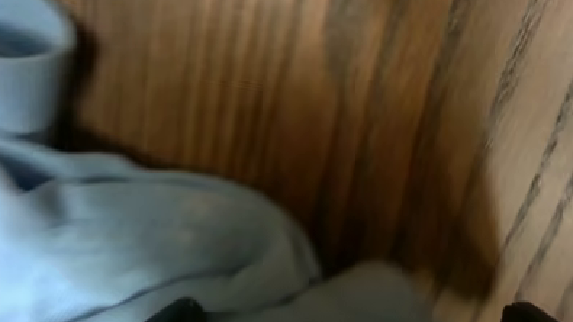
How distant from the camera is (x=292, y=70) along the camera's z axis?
0.085m

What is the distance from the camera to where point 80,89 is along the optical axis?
94 millimetres

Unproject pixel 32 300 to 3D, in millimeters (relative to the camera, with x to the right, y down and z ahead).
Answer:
(-54, 30, 110)

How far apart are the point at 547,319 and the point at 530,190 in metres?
0.025

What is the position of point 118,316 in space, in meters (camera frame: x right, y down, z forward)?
(-0.035, 0.033, 0.107)

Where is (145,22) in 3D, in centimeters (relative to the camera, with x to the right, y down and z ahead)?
(-2.4, -2.4, 8.6)

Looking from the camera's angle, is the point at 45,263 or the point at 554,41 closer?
the point at 554,41

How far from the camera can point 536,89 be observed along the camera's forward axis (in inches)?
3.10

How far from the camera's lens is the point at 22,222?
0.098m

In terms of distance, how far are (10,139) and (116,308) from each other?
1.61 inches

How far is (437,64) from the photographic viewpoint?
0.080 m

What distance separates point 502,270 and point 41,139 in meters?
0.095

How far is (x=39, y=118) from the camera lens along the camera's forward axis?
89 mm

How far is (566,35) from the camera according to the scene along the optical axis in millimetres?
74

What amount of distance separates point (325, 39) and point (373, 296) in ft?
0.176

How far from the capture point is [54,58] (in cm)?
8.4

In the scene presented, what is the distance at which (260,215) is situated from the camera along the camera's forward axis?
0.096 metres

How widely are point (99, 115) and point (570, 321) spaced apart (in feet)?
0.359

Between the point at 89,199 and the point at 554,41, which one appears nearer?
the point at 554,41

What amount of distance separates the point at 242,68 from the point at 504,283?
0.232ft
